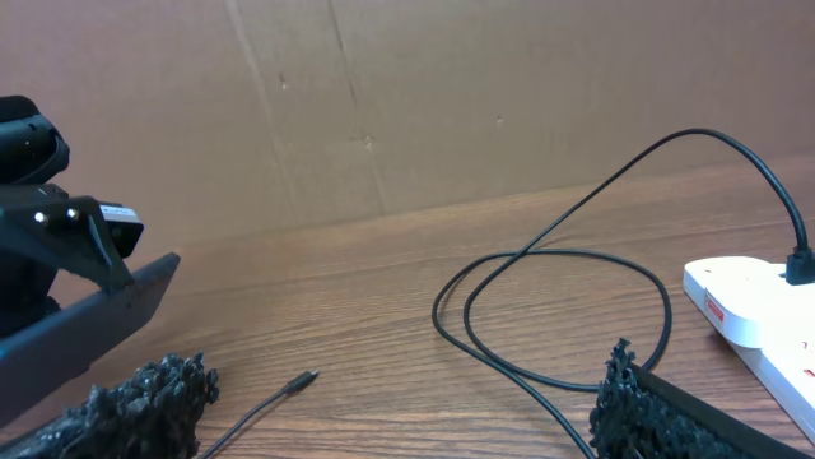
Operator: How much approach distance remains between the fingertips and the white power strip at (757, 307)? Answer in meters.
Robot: About 0.143 m along the axis.
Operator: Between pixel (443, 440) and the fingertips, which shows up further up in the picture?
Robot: The fingertips are further up in the picture.
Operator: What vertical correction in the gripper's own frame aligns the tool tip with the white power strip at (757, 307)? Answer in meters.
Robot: It's 0.081 m down.
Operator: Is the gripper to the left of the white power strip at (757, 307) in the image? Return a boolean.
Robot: True
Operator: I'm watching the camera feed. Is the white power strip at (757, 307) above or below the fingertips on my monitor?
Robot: In the shot, the white power strip at (757, 307) is above the fingertips.
